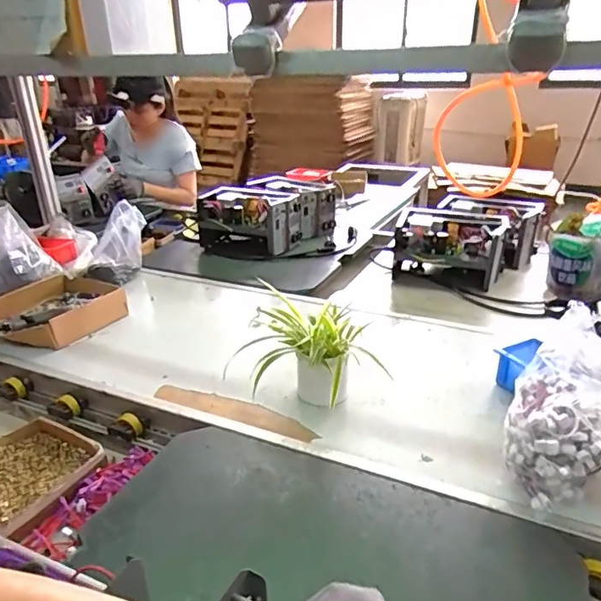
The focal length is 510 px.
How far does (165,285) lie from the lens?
4.951 ft

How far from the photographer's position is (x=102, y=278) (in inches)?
55.44

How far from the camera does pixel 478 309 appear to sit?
1.23 m

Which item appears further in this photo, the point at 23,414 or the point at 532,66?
the point at 23,414

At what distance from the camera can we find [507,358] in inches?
35.66

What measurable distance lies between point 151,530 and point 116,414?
1.184 ft

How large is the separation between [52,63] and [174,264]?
0.89m

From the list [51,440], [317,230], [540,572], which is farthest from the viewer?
[317,230]

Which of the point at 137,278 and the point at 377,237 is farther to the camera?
the point at 377,237

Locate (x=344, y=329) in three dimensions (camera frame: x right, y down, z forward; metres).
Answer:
(0.078, 0.053, 0.904)

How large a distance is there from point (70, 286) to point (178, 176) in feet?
3.54

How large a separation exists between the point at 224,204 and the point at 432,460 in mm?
1161

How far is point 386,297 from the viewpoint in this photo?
53.88 inches

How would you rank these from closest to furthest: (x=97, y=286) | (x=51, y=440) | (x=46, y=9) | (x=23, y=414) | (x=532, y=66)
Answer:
(x=532, y=66), (x=46, y=9), (x=51, y=440), (x=23, y=414), (x=97, y=286)

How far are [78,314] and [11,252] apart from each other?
30.7cm

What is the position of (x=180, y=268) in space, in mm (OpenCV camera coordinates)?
(-379, -99, 1627)

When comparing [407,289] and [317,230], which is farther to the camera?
[317,230]

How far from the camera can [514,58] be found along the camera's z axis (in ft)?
1.58

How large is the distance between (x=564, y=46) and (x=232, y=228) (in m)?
1.27

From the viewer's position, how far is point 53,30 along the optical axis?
74.2 cm

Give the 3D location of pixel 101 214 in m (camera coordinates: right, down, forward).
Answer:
(-0.803, -0.341, 2.083)

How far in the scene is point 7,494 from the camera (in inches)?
31.07

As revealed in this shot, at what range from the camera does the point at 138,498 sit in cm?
68.3
